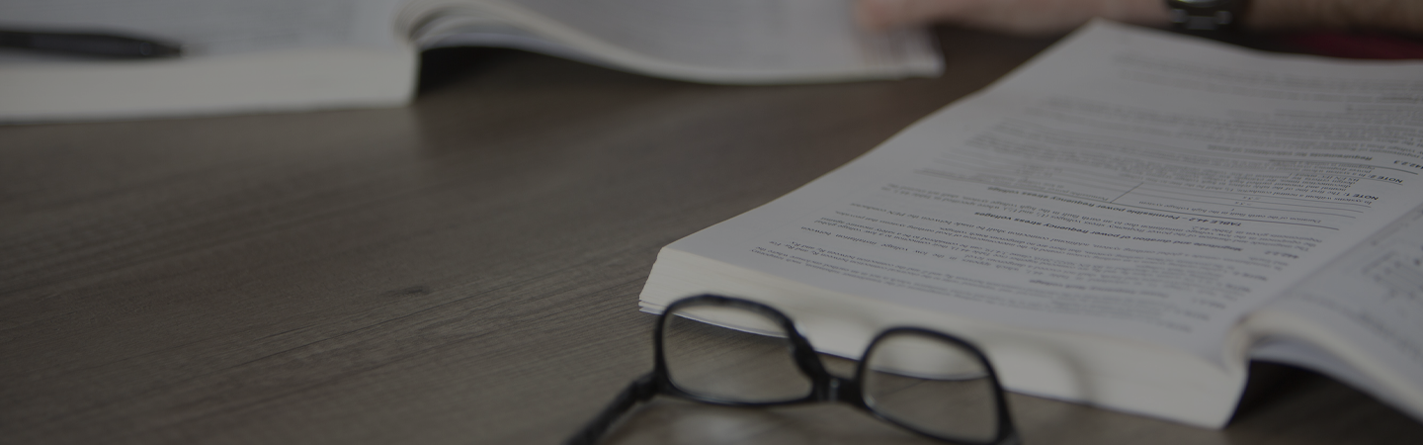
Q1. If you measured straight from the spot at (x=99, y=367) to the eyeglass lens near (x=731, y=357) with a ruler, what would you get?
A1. approx. 20.8cm

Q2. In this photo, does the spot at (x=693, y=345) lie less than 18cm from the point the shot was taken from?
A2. no

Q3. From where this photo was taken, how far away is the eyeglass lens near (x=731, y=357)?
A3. approx. 35.9cm

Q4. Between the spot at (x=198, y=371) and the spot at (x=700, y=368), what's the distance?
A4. approx. 16.3cm

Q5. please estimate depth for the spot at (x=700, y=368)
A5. approx. 35.5cm

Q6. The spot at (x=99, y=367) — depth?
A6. approx. 37.1cm

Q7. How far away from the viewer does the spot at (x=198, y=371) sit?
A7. approx. 36.6cm

